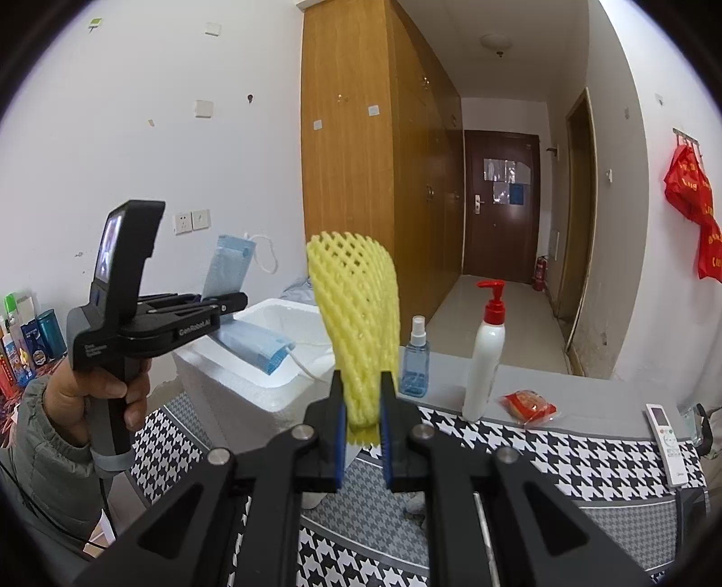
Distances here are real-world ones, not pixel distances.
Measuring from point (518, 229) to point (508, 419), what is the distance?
3536mm

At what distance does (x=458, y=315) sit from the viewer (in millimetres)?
2453

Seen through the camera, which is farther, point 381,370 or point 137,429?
point 137,429

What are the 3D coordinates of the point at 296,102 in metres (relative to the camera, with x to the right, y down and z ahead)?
(-0.393, -1.232, 1.299)

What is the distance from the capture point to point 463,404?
0.39m

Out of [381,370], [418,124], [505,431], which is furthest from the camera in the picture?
[418,124]

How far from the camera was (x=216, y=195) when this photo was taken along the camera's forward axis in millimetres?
1062

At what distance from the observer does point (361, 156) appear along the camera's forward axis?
1.31 m

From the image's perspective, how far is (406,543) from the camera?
19.7 centimetres

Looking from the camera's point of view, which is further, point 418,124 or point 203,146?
point 418,124

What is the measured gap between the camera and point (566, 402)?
347 mm

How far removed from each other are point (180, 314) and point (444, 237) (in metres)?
2.58

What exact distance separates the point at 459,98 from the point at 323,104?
8.624ft

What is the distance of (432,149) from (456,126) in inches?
51.61

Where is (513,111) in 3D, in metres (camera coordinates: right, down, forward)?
(1.991, -2.563, 2.524)

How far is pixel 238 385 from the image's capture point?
198 millimetres

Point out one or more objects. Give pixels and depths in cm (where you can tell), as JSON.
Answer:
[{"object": "houndstooth tablecloth", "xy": [564, 461], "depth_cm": 24.9}, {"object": "foam box", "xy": [271, 393], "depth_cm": 19.2}, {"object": "white pump bottle", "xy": [485, 361], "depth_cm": 31.6}, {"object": "remote", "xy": [665, 436]}, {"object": "yellow foam fruit net", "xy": [357, 312]}, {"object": "small blue spray bottle", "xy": [415, 361], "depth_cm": 40.3}]

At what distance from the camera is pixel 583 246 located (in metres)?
1.91
